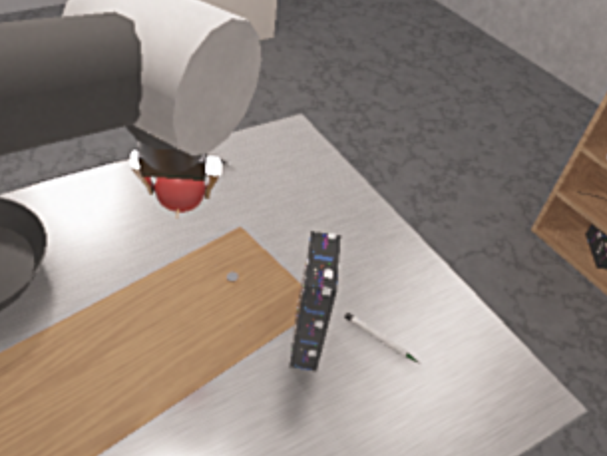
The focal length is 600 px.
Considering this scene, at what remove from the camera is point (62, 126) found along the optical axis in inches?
14.70

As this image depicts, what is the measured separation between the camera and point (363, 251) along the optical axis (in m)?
0.989

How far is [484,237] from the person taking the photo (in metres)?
2.292

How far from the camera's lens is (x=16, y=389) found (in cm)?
74.7

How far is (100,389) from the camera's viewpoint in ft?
2.500
